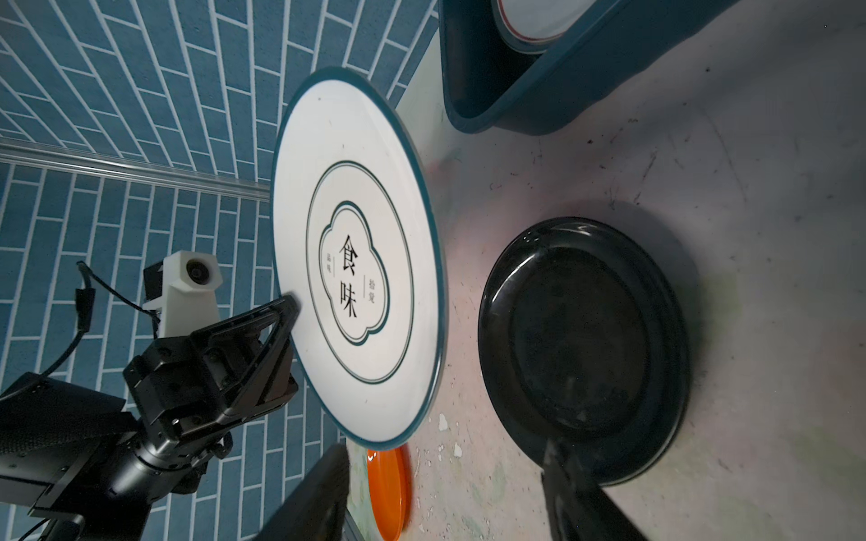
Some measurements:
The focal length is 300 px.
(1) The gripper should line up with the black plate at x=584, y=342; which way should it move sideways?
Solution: right
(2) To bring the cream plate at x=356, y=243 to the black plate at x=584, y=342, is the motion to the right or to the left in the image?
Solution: right
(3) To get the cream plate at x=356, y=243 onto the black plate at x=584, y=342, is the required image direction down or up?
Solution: down
